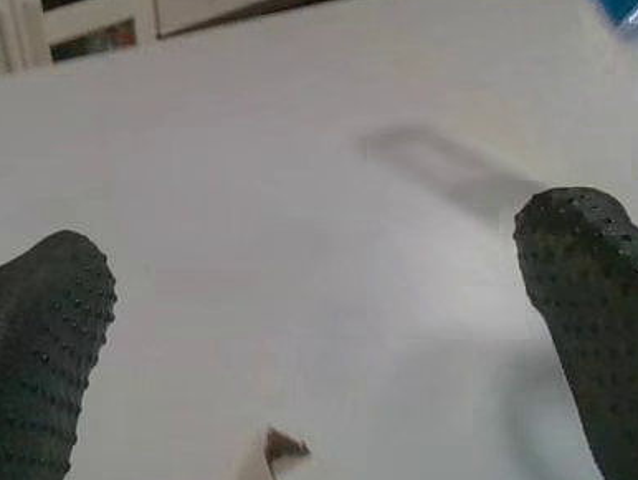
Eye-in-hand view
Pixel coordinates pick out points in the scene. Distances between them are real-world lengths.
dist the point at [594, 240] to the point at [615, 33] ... 20.7 cm
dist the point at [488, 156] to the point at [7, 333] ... 35.1 cm
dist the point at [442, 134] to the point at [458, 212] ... 8.4 cm
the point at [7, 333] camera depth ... 6.9 cm
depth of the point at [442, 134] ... 41.0 cm
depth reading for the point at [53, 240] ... 9.2 cm
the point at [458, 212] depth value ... 34.3 cm
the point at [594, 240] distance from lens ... 8.6 cm
